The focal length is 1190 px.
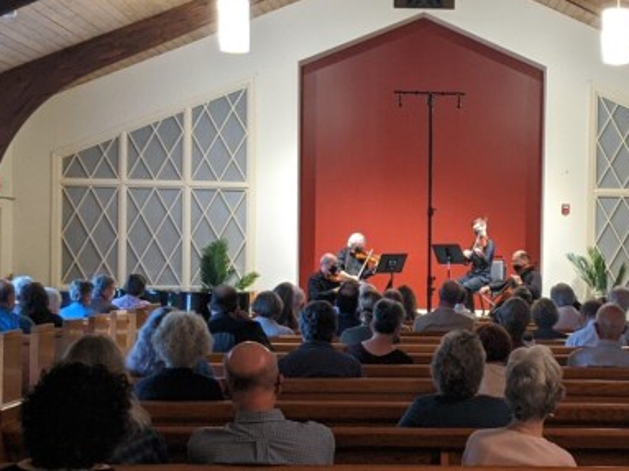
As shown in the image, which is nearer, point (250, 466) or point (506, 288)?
point (250, 466)

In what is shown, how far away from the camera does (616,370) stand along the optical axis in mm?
5237

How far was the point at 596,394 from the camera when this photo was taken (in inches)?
183

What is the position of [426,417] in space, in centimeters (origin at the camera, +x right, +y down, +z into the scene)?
(33, 53, 348)

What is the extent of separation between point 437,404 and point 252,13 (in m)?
11.0

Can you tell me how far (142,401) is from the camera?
4.11m

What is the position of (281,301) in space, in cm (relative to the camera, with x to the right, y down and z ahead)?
(-21, 42, 767)

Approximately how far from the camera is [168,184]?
14.1 metres

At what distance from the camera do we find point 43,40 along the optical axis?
472 inches

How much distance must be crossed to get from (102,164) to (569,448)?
36.9ft

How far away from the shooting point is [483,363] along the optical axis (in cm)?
351

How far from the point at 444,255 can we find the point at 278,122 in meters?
2.86

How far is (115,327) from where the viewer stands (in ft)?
24.9

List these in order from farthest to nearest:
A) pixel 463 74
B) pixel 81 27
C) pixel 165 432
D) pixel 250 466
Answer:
1. pixel 463 74
2. pixel 81 27
3. pixel 165 432
4. pixel 250 466

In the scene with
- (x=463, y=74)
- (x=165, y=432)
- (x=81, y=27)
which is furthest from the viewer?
(x=463, y=74)

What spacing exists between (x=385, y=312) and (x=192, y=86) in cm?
915

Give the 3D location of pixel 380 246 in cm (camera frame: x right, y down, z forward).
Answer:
(82, 14, 1479)

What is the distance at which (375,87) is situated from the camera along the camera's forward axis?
1485 cm

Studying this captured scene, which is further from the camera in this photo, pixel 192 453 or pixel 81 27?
pixel 81 27

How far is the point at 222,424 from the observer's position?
3.73 meters

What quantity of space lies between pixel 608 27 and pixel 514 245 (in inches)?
187

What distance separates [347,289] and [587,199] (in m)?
6.31
